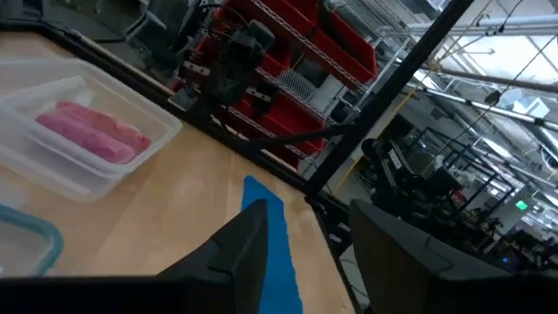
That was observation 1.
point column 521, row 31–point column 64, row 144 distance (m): 4.23
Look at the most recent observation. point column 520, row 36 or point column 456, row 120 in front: point column 520, row 36
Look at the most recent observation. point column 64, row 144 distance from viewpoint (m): 0.30
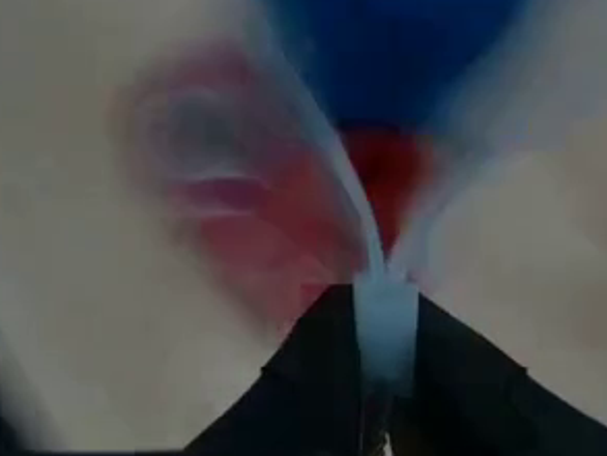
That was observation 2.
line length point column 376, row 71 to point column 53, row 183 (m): 0.15
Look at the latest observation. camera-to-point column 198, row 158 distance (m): 0.29
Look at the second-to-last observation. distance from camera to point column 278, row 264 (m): 0.44
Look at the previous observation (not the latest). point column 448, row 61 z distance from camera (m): 4.24
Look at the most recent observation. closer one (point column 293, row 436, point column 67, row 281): point column 293, row 436
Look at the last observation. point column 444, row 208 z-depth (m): 0.28
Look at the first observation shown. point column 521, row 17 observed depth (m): 3.06
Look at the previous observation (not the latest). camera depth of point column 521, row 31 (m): 3.14
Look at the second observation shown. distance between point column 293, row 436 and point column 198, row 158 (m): 0.23
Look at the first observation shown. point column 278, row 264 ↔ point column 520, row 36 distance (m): 4.19
